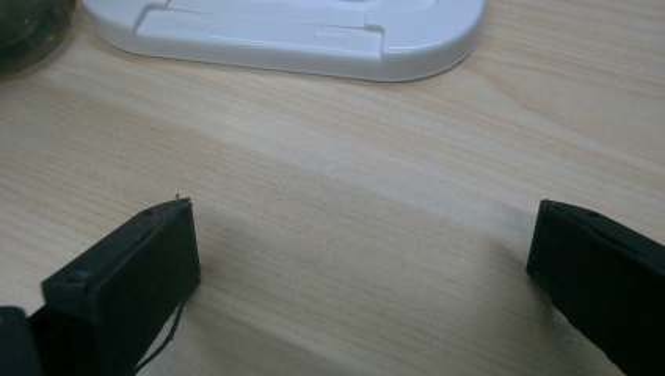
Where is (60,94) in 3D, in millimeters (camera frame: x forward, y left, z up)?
(129, 104, 36)

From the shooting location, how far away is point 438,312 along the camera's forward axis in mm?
92

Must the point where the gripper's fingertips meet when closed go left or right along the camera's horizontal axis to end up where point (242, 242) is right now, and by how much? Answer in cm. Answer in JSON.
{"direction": "left", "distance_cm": 3.6}

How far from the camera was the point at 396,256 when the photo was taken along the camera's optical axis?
0.327ft

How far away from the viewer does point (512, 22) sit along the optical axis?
14.5 cm

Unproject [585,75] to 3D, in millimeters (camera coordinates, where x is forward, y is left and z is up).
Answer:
(131, -98, 43)

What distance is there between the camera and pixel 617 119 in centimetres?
12.1

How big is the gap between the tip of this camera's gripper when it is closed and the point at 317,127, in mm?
32

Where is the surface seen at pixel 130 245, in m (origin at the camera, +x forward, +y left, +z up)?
(0.061, 0.036, -0.010)

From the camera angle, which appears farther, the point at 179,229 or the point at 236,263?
the point at 236,263

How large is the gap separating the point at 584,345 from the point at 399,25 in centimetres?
11.6

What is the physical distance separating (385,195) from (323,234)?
0.023 meters

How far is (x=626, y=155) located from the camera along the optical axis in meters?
0.114

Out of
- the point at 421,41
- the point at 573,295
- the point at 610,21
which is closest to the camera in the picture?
the point at 573,295

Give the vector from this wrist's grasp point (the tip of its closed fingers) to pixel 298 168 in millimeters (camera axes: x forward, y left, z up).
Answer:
(1, 20, 13)

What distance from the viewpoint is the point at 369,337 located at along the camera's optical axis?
0.090m

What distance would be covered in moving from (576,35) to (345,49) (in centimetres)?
10.0

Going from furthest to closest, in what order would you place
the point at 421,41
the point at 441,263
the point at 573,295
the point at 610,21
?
the point at 610,21, the point at 421,41, the point at 441,263, the point at 573,295

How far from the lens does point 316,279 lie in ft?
0.317

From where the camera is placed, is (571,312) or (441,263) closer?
(571,312)

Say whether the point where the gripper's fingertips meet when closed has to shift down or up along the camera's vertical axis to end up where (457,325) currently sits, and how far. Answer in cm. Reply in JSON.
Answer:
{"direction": "down", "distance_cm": 3.0}

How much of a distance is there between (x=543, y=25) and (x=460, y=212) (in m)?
0.099

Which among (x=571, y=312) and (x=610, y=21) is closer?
(x=571, y=312)

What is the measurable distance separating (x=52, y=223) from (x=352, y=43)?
116 millimetres

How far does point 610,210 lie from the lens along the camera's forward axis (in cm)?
10.5

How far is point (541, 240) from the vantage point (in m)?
0.079
